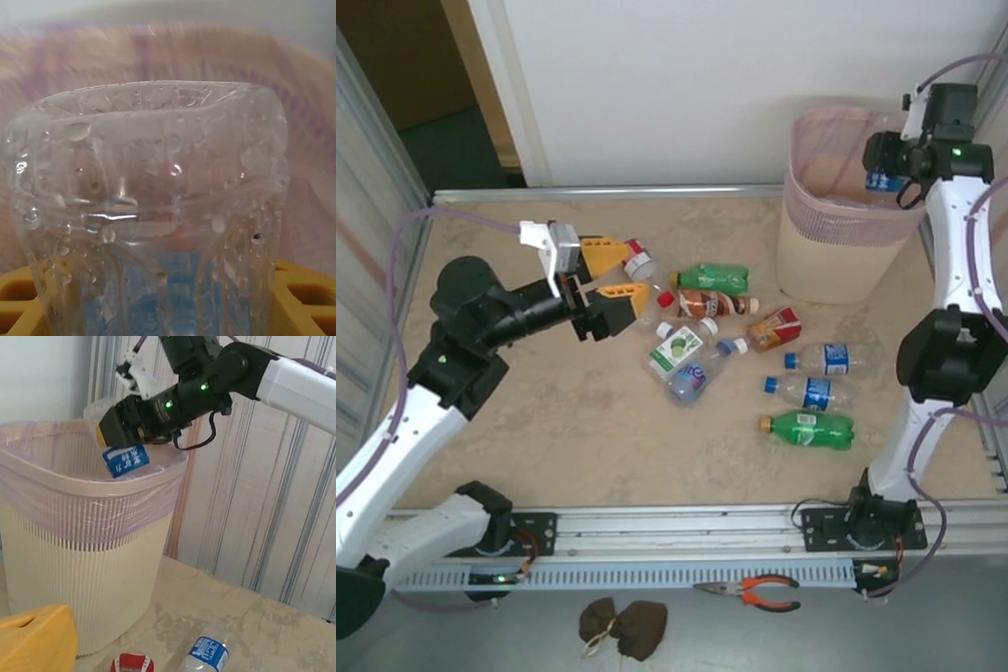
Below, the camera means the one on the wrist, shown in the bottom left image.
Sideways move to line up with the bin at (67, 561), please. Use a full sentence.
In the left-right direction, the bin at (67, 561) is displaced from the claw by 194 millimetres left.

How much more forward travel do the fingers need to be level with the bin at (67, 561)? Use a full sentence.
For the fingertips to be even with the bin at (67, 561), the arm must advance 312 millimetres.

